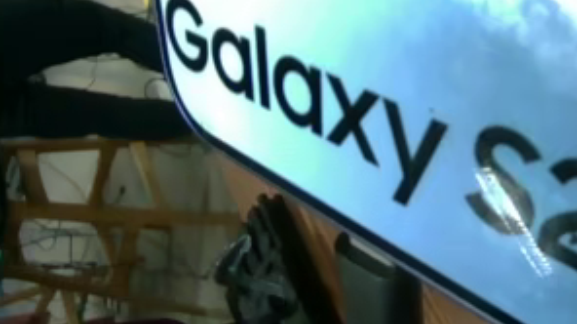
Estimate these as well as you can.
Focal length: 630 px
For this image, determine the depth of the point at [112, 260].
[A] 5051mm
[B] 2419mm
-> B
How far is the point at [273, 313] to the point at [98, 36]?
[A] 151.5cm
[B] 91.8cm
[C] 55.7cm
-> A
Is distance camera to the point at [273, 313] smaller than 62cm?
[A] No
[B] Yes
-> B
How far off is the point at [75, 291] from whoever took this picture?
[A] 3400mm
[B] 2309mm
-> B
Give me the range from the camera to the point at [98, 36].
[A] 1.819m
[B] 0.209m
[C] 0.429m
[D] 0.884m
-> A
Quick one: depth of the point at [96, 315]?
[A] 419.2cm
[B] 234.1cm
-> B
